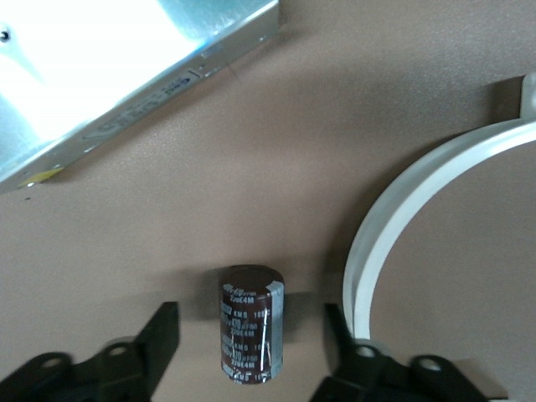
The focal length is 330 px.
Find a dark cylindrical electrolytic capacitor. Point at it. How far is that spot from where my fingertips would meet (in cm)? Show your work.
Where the fingertips would meet: pixel (250, 327), depth ≈ 16.4 cm
Dark cylindrical electrolytic capacitor: pixel (252, 289), depth ≈ 13.8 cm
Forward = object depth − fingertip depth = 13.8 − 16.4 = -2.6 cm
Right of the fingertips ≈ 0.3 cm
Down from the fingertips ≈ -2.6 cm
Total distance = √(forward² + right² + down²) = √((-2.6)² + 0.3² + (-2.6)²) = 3.7 cm
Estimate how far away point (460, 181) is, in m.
0.150
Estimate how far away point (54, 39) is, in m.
0.101
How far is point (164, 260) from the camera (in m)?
0.162
